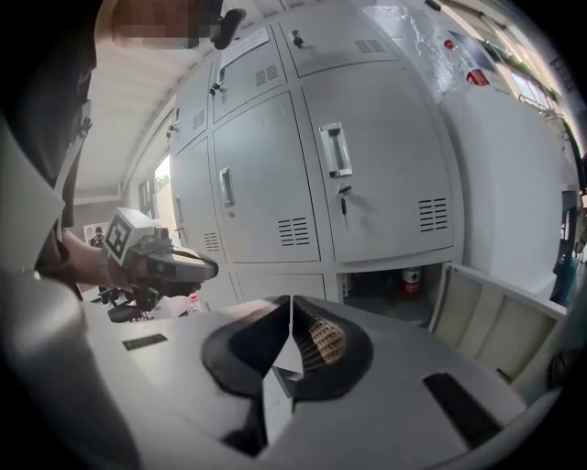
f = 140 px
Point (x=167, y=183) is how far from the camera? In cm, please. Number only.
183.5

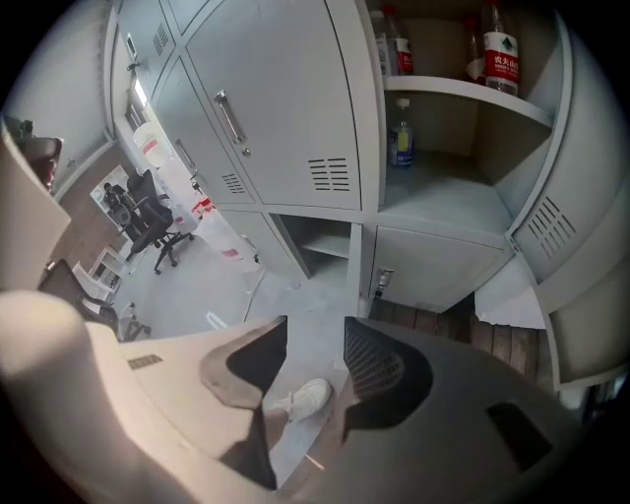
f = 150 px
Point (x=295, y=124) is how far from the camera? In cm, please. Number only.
18.7

